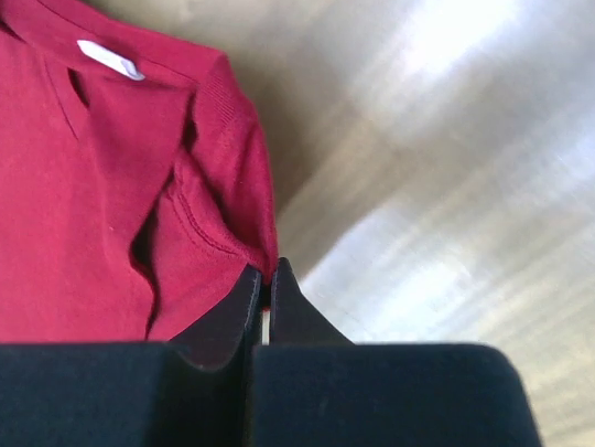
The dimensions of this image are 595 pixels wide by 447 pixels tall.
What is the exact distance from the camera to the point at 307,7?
19.1cm

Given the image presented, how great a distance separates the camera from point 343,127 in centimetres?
20.3

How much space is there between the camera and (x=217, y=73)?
0.169 meters

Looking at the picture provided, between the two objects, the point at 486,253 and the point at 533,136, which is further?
the point at 486,253

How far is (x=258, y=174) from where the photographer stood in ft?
0.547

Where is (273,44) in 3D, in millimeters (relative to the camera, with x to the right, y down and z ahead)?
(-11, -85, 202)

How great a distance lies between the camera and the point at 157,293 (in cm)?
23.1

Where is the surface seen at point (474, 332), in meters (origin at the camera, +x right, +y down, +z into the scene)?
(0.085, 0.053, 0.212)

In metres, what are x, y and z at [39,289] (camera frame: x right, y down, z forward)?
(-0.171, 0.044, 0.281)

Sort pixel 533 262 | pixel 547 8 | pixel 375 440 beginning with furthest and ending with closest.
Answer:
pixel 533 262, pixel 547 8, pixel 375 440

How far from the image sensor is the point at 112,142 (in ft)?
0.702

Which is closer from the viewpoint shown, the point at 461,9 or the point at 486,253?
the point at 461,9

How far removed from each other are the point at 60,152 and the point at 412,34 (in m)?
0.201

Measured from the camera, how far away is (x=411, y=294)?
0.711ft

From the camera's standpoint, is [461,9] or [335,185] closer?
[461,9]

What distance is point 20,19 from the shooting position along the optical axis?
0.710ft

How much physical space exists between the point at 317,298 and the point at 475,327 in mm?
80

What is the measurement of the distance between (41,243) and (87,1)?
14.8cm

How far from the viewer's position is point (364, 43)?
7.39 inches

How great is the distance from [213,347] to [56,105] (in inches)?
8.52

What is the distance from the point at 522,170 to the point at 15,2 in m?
0.259

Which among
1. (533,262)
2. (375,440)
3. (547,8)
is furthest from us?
(533,262)

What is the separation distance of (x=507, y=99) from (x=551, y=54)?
0.022 meters
